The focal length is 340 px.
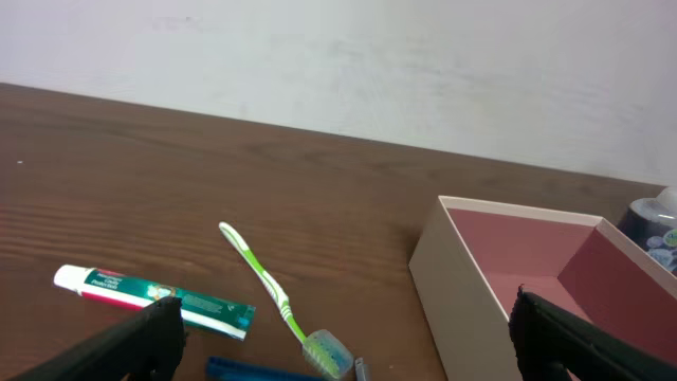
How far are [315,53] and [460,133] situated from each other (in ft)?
1.001

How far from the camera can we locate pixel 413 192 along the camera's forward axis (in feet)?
1.659

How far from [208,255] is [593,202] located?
64.8 centimetres

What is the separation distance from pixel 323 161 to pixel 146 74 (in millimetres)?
310

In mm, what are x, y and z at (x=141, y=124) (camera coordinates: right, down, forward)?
(-295, -99, 504)

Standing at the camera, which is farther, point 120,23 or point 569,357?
point 120,23

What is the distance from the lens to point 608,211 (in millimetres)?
593

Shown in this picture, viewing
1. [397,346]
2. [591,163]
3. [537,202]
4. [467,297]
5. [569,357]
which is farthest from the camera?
[591,163]

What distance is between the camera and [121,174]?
39.6cm

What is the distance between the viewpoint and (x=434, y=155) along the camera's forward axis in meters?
0.639

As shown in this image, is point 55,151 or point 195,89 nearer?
point 55,151

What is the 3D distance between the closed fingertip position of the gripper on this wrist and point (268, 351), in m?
0.190

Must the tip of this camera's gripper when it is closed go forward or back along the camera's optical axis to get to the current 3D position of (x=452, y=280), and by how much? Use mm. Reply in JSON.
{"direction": "forward", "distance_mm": 182}

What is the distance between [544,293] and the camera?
0.367m

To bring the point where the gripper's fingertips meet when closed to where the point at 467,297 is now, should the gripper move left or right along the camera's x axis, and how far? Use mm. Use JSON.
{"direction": "right", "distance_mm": 94}

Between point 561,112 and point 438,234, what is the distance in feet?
1.645

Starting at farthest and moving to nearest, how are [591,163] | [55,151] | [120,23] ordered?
[591,163]
[120,23]
[55,151]

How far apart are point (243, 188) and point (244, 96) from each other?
0.215m

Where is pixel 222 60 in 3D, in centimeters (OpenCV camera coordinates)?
(-18.5, -20.4, 53.5)

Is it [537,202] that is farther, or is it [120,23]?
[537,202]

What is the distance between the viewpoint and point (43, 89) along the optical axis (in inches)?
20.92

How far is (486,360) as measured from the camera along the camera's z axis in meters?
0.221

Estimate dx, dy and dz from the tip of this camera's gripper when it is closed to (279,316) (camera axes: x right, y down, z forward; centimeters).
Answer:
(-4.9, 7.0, 18.8)

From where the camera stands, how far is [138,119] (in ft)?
1.689

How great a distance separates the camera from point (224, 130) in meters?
0.542

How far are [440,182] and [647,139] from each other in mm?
496

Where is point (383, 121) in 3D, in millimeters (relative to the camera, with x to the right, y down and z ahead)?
(76, -126, 617)
